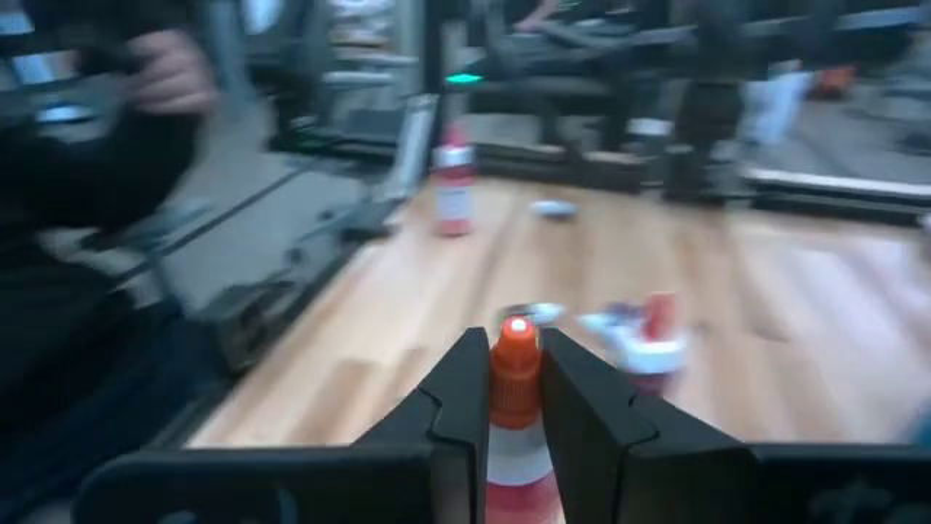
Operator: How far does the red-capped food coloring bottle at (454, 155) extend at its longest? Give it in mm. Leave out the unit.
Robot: 118
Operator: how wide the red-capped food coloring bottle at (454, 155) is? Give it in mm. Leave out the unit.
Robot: 41
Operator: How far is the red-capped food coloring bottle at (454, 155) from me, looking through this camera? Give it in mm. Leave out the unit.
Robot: 481
